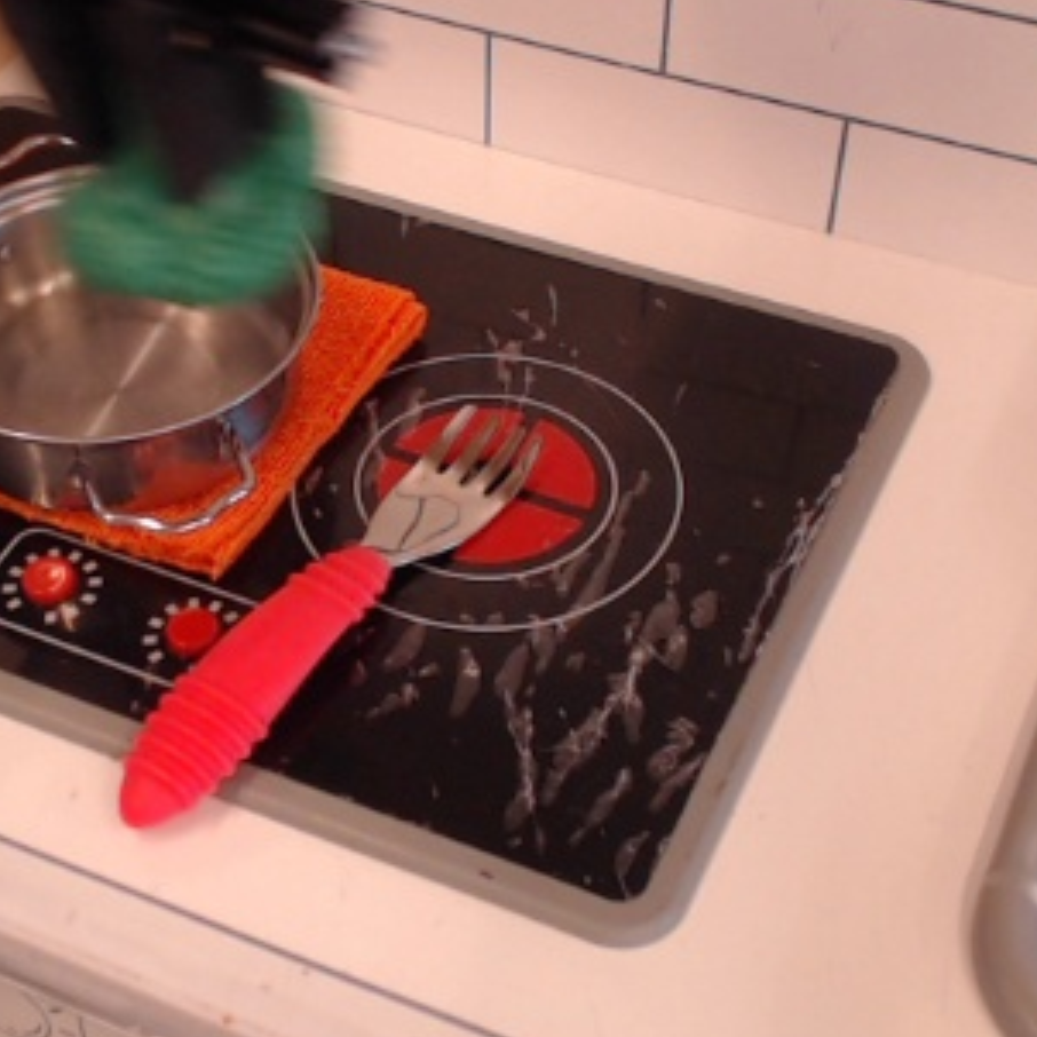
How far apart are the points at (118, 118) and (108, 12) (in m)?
0.023
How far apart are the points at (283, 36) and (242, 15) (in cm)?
0.9
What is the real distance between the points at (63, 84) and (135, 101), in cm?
2.2
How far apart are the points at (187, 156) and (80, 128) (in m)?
0.030
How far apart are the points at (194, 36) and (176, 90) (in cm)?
1.3
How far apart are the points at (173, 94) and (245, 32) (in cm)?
1.9
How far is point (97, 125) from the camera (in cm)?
40.4
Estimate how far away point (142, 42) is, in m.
0.362
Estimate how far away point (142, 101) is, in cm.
41.2
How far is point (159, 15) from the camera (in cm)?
35.2
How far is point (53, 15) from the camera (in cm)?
38.2
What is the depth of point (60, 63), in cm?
38.8
